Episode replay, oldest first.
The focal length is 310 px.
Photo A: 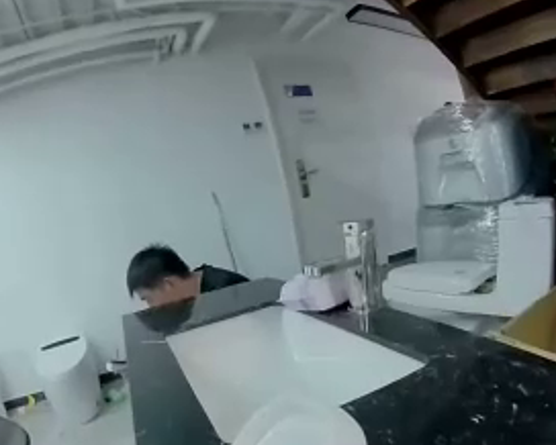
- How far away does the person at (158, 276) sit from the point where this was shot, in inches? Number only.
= 38.8
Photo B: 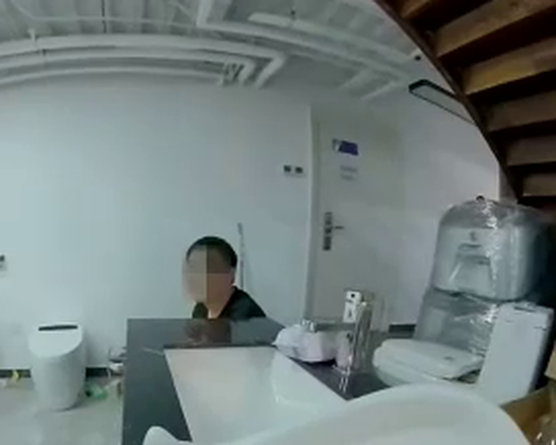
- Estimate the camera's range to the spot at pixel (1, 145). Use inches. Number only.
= 71.0
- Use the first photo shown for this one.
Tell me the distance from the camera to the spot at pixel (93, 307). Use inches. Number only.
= 76.6
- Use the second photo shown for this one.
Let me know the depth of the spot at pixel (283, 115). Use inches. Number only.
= 114.2
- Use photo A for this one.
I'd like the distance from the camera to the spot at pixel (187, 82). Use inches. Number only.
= 99.2
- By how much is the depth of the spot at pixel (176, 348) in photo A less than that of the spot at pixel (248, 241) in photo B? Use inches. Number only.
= 82.7
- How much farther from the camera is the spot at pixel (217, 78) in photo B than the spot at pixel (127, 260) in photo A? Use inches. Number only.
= 19.3
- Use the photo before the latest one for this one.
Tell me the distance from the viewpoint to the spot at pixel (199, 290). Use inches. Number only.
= 42.3
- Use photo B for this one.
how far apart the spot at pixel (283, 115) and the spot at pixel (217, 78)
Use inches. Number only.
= 25.2
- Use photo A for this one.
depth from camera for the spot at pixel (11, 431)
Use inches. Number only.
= 2.8
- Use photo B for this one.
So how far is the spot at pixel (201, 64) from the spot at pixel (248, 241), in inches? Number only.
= 59.0
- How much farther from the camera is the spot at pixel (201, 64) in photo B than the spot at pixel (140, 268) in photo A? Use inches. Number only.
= 59.7
